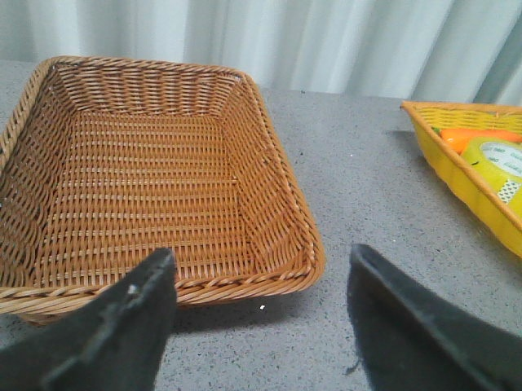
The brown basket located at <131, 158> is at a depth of 41.6 centimeters.
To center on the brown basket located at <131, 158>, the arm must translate left.
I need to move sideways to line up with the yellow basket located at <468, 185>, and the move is 23.2 centimeters to the right.
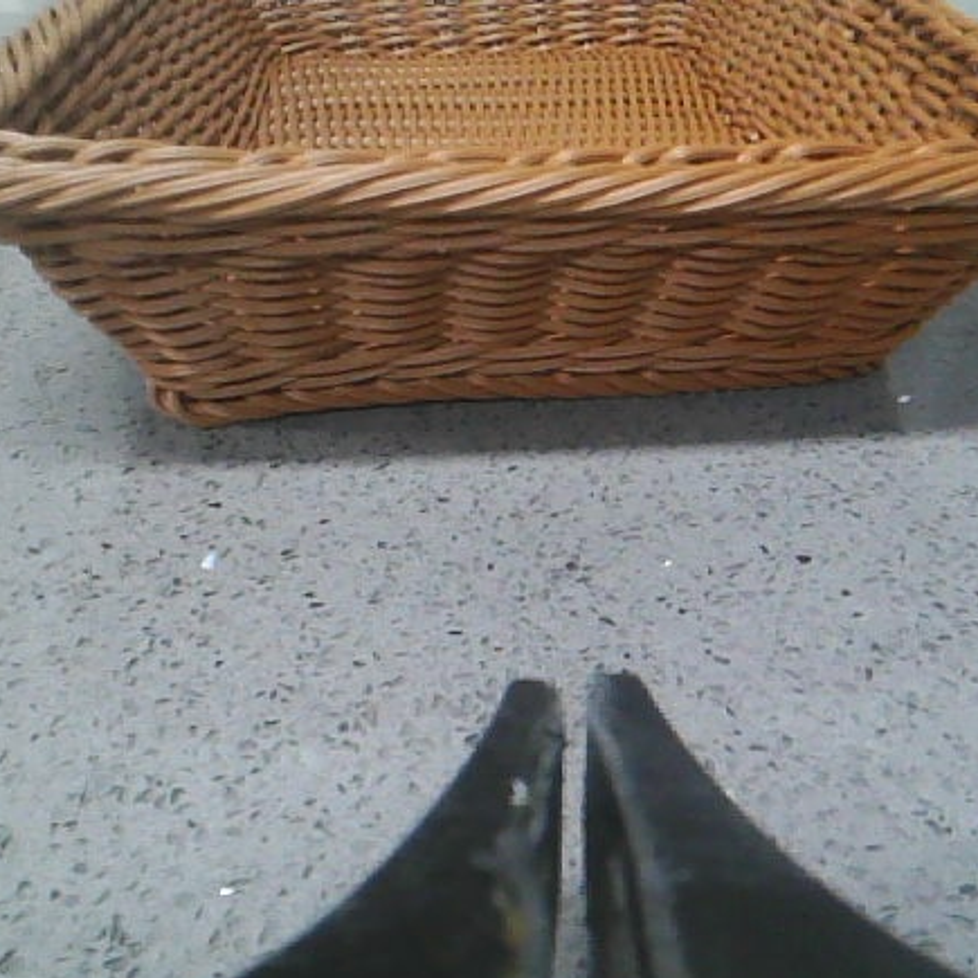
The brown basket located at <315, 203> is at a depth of 19.0 centimeters.
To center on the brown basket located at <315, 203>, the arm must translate left.
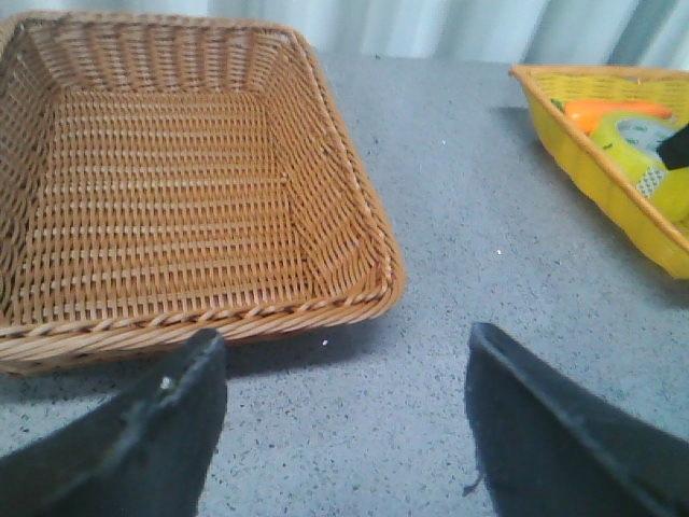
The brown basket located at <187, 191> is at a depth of 37.8 centimeters.
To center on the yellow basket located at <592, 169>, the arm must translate right.
